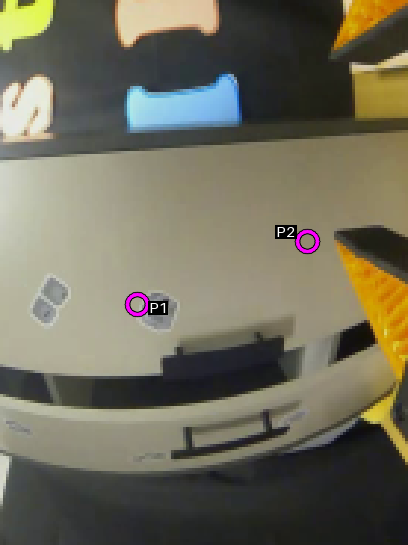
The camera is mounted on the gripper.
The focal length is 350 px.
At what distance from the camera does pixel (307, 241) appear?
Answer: around 33.5 centimetres
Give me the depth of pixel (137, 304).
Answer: around 31.9 centimetres
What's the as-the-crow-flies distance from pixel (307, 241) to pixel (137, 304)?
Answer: around 20.0 centimetres
